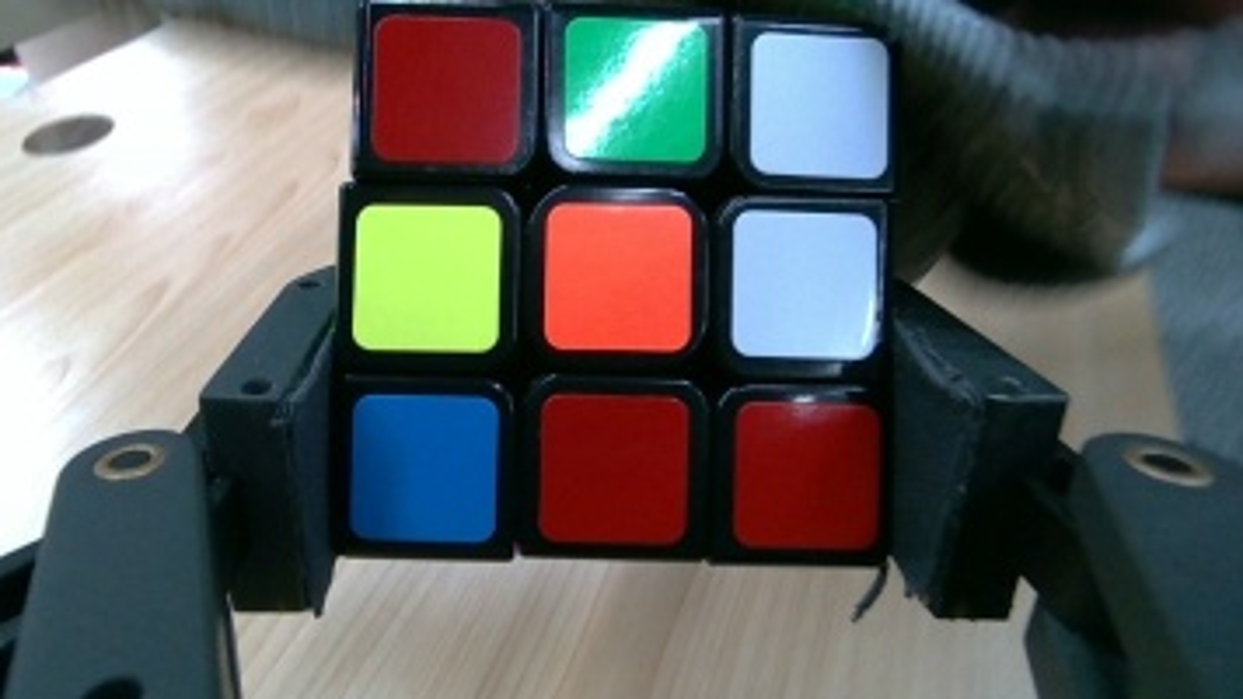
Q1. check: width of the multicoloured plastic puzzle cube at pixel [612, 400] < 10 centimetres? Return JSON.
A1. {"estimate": true}

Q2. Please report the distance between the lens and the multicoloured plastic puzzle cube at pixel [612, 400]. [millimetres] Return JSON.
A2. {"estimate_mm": 84}

